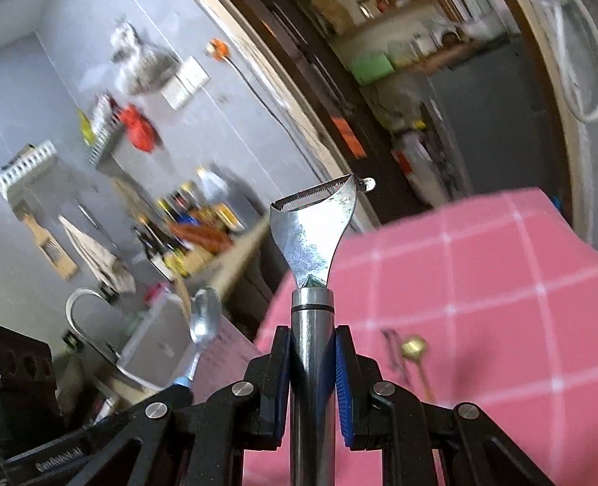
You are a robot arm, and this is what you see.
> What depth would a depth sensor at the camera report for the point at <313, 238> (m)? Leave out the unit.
0.124
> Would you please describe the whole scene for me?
A black gripper holds up a metal kitchen tool in a cluttered indoor space, with the view tilted to one side. Beyond it are a surface covered with checked fabric, a counter crowded with bottles, and a tiled wall with items hanging on it. A doorway at the back opens onto another area with shelves.
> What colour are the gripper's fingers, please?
The gripper's fingers are mainly black.
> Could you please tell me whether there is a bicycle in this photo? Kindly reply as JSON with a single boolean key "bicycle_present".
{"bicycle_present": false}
